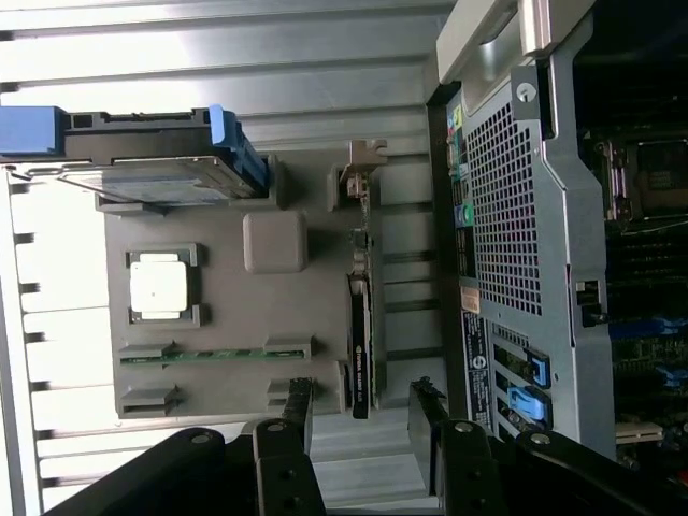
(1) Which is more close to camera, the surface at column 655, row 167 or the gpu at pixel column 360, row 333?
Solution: The gpu at pixel column 360, row 333.
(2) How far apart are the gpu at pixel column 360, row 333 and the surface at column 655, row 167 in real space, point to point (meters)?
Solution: 0.269 meters.
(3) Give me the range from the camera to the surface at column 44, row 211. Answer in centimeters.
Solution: 33.8 centimeters.
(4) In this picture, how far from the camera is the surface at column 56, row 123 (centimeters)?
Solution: 17.9 centimeters.
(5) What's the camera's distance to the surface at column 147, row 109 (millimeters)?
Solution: 338 millimeters.
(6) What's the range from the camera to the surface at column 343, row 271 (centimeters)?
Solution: 33.9 centimeters.
